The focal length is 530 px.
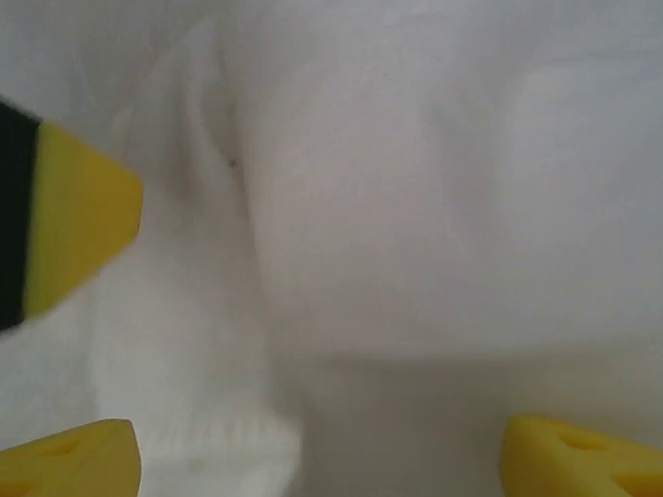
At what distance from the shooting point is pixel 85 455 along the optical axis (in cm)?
7.6

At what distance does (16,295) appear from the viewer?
0.282ft

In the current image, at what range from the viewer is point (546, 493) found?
7.8cm

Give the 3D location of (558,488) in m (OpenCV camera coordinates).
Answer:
(0.031, 0.033, 0.074)

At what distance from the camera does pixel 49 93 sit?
23.6cm

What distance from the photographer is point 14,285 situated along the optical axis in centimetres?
8.5

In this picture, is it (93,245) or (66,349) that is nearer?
(93,245)

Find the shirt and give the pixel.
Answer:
[424, 191]

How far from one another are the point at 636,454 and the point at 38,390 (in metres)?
0.206

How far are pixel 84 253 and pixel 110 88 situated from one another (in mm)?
158

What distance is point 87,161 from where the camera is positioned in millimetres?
90

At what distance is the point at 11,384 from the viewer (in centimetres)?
20.8

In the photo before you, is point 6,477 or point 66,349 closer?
point 6,477

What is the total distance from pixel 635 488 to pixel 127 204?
9.9 cm

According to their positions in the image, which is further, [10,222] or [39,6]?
[39,6]

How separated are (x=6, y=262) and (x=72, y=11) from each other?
20.8 cm

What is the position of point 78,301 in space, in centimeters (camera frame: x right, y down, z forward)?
(-10.1, 2.1, 20.7)

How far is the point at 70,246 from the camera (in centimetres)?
9.1
